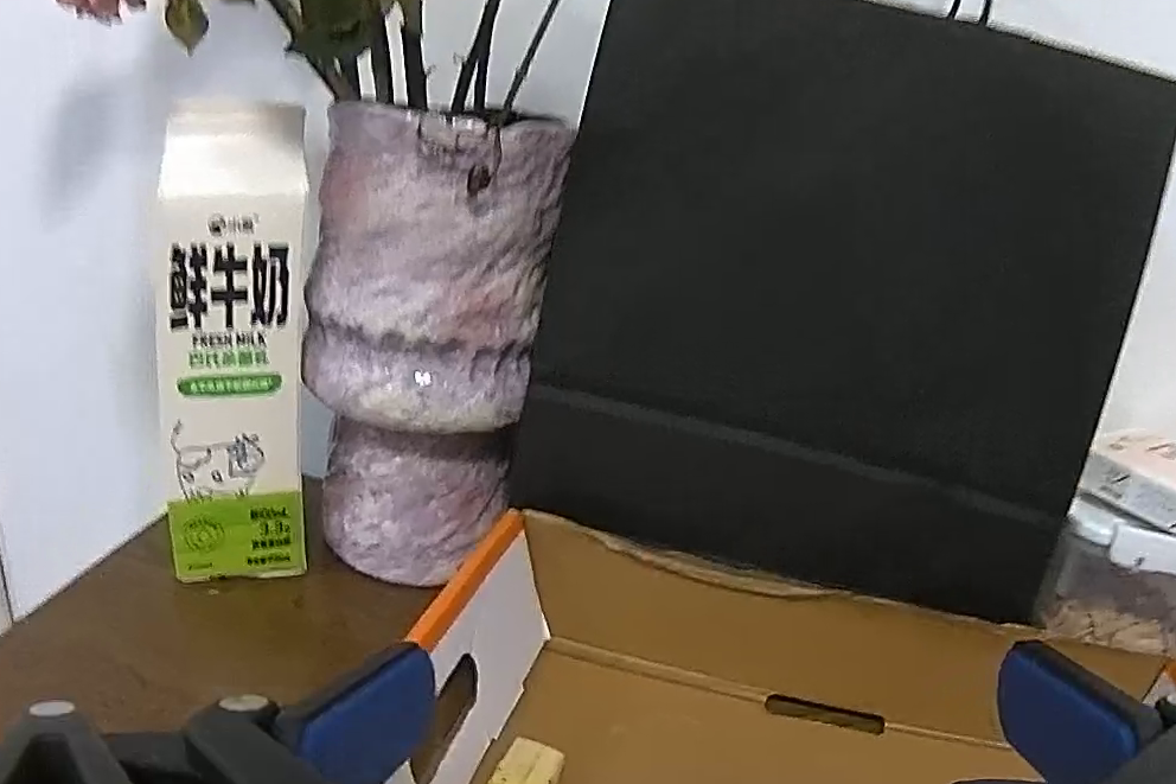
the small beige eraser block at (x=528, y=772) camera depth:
32 cm.
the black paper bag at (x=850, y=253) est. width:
25 cm.
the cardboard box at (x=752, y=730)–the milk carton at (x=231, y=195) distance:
34 cm.
